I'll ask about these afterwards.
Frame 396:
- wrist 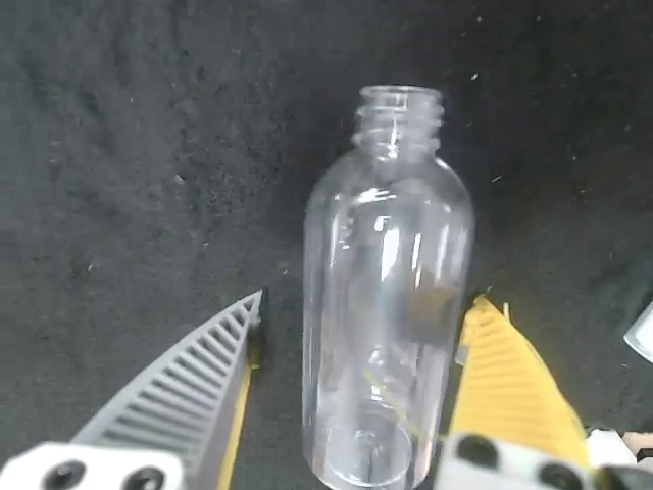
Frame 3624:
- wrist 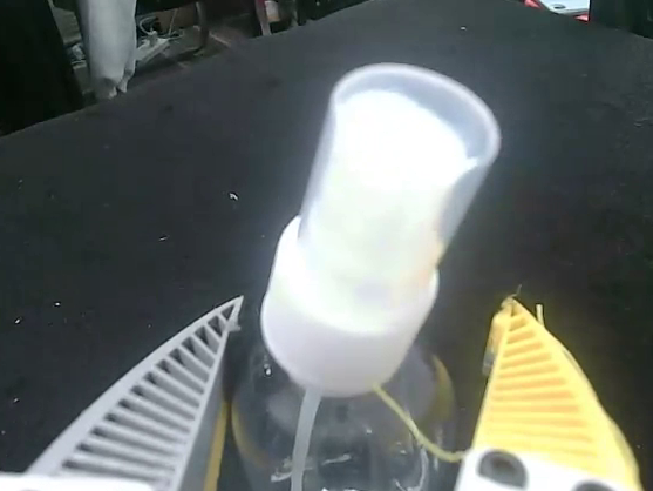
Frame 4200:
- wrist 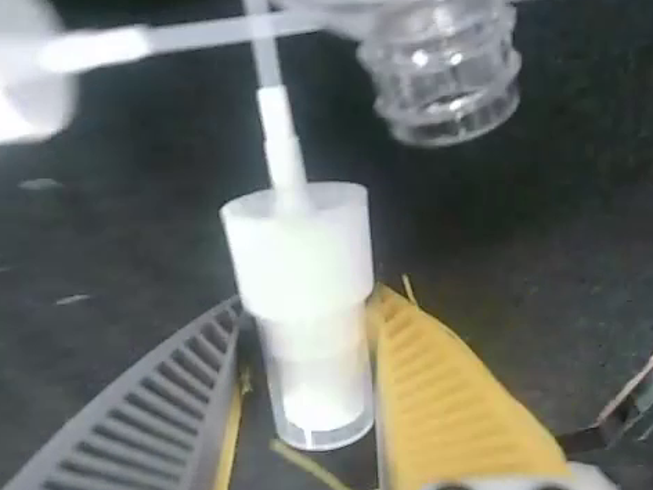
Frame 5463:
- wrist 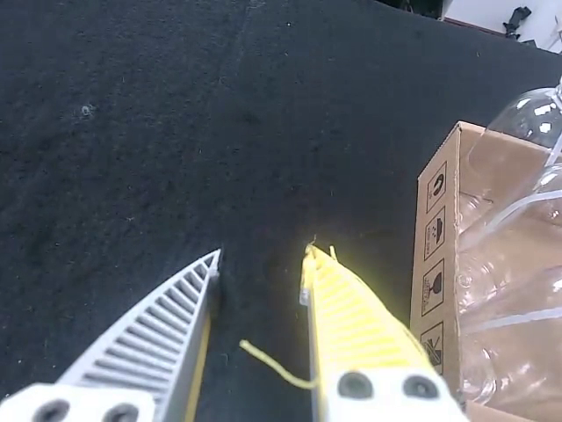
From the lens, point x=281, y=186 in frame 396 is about 15.1 cm away.
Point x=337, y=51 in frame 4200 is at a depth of 12.0 cm.
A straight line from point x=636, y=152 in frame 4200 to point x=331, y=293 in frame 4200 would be 7.7 cm long.
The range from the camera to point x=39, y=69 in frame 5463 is 32.6 cm.
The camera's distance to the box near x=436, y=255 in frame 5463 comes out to 20.7 cm.
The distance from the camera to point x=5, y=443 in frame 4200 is 16.8 cm.
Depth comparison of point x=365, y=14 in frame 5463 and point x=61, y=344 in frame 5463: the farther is point x=365, y=14 in frame 5463.
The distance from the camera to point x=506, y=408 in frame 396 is 9.2 cm.
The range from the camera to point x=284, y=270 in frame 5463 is 22.8 cm.
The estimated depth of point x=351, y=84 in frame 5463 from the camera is 33.9 cm.
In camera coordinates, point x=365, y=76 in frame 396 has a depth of 13.7 cm.
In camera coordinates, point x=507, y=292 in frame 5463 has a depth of 22.5 cm.
